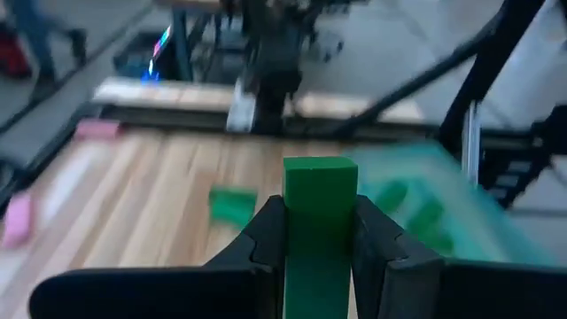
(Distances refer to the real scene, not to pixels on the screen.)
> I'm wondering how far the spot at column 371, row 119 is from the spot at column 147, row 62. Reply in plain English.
The Euclidean distance from the spot at column 147, row 62 to the spot at column 371, row 119 measures 54.1 in.
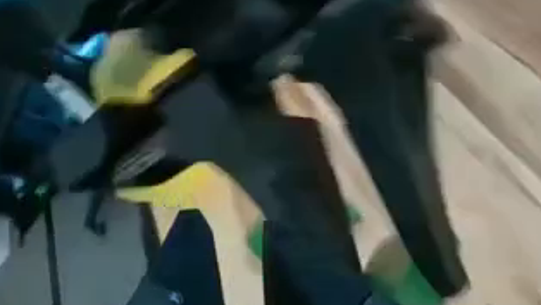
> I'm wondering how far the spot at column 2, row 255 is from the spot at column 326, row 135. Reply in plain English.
The Euclidean distance from the spot at column 326, row 135 to the spot at column 2, row 255 measures 122.5 in.
